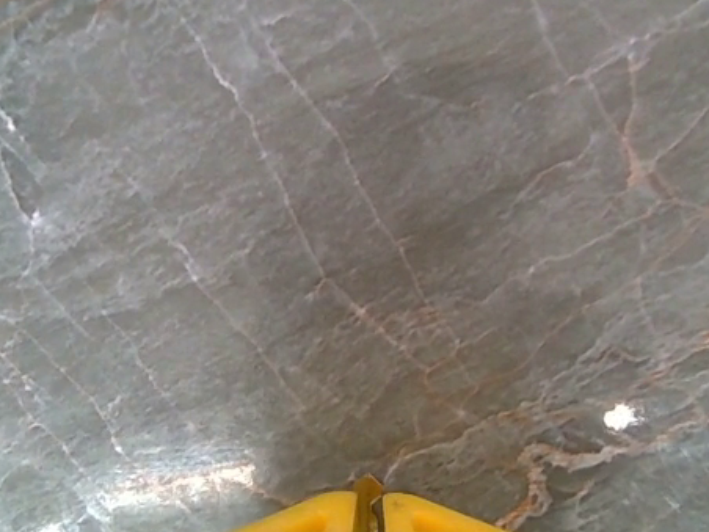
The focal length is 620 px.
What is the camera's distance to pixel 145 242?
87 millimetres

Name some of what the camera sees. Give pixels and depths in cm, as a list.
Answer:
- key (366, 495): 9.1 cm

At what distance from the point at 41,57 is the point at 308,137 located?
3.8 cm

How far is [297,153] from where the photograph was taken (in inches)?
3.26

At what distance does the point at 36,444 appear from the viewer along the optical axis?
3.76 inches

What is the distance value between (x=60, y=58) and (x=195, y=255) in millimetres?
31

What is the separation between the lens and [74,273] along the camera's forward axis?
8.9 cm

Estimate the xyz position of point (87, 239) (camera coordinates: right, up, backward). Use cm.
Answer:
(-3.8, 0.4, -8.8)

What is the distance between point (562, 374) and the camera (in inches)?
3.32

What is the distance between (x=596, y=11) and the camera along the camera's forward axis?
0.248 ft

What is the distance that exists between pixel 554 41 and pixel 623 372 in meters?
0.045

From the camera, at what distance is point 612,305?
0.269 feet

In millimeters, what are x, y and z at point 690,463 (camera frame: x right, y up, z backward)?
(48, -28, -85)

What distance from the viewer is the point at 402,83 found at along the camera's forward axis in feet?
0.261

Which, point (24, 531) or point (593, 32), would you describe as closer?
point (593, 32)
